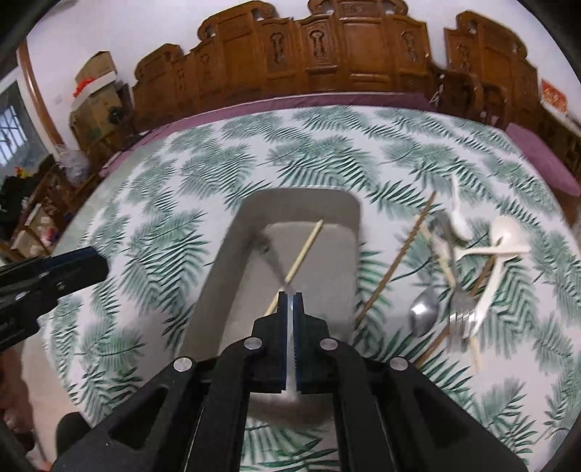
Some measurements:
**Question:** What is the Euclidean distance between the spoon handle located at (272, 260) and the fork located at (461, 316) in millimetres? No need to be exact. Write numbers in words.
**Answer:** Two hundred three millimetres.

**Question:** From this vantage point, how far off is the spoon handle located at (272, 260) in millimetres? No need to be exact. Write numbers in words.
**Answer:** Two hundred forty-three millimetres.

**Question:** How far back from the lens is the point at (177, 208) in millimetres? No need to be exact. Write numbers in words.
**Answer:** Three hundred fifty-three millimetres.

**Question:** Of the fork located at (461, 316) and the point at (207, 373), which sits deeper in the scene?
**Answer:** The fork located at (461, 316).

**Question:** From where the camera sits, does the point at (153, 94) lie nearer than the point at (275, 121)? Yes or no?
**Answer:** No.

